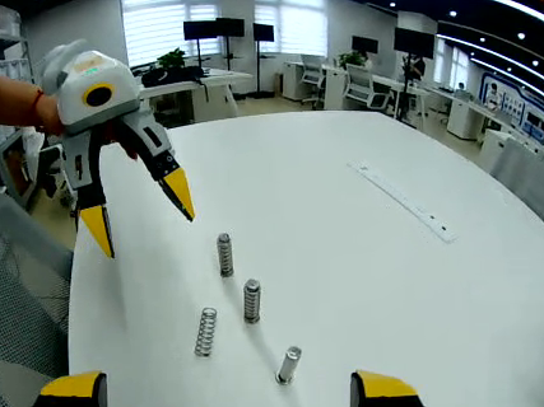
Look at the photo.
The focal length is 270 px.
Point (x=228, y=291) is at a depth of 29.8 cm.
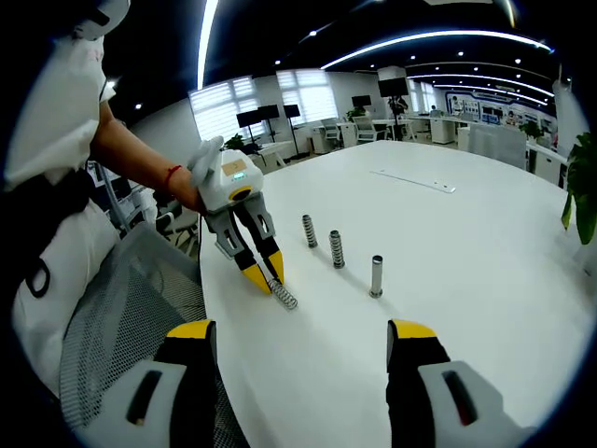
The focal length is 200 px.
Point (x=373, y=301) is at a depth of 22.1 cm.
